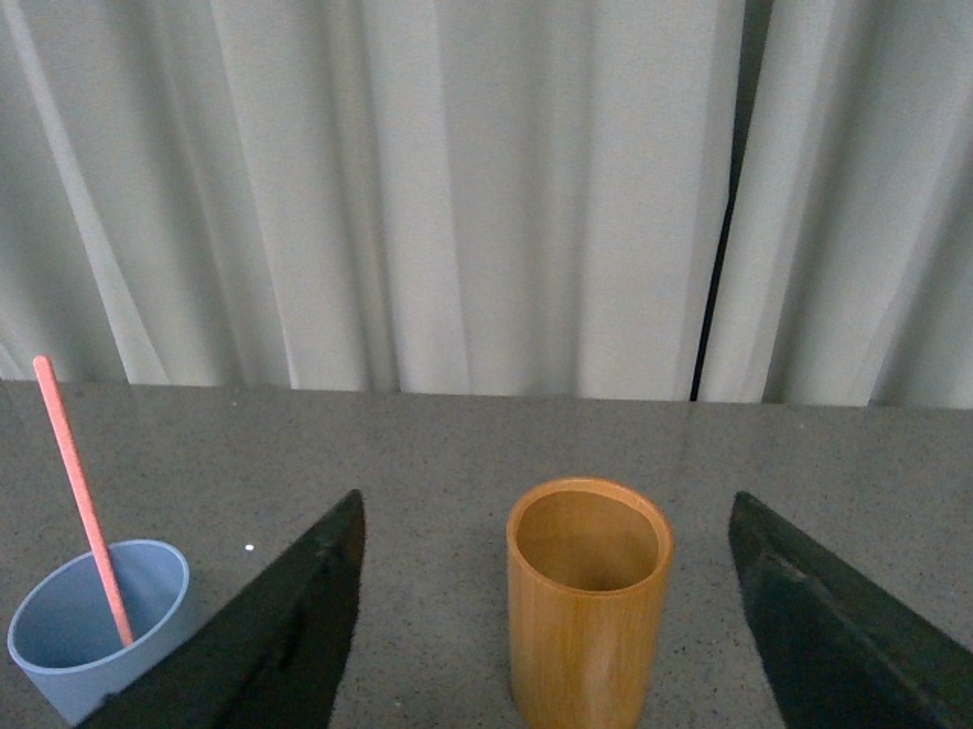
Relative to the jaws, the side-to-side position of the blue cup at <63, 637> is 230 mm to the left.
The gripper, to aim squarely at the blue cup at <63, 637>, must move in the image down.
Ignoring sideways offset, the blue cup at <63, 637> is ahead of the fingertips along the gripper's axis by 125 mm.
